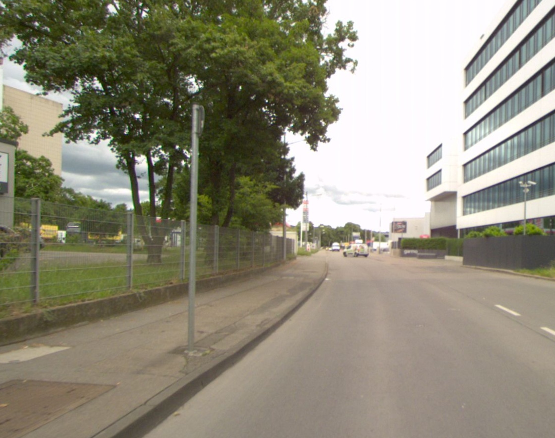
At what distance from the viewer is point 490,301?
1164 cm

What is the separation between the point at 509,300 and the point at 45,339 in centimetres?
1060

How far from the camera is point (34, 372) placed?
5837 millimetres

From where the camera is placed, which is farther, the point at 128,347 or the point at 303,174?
the point at 303,174

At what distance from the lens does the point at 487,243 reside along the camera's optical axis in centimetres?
2529

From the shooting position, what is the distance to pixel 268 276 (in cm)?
2057

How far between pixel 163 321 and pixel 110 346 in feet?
6.86

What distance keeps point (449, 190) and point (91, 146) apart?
158ft

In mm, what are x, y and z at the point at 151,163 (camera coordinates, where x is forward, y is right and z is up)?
(15921, -3686, 1725)

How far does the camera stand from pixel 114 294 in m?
9.18

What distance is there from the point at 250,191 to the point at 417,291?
1307cm

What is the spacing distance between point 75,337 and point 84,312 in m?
0.46

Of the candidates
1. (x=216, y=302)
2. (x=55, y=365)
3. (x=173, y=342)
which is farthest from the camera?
(x=216, y=302)

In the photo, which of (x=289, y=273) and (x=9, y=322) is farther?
(x=289, y=273)

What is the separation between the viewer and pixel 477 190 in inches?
1664

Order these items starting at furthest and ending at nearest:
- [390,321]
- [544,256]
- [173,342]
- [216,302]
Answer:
1. [544,256]
2. [216,302]
3. [390,321]
4. [173,342]

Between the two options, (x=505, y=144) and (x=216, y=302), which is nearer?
(x=216, y=302)

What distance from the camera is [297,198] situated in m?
30.0

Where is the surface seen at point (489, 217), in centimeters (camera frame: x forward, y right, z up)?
(3864, 1980, 26)

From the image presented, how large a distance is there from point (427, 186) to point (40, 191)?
48.0 metres

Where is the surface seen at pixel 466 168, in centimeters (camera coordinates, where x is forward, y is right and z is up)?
(4749, 2132, 581)

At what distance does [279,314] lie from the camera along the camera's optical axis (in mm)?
10385

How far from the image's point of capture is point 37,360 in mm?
6483
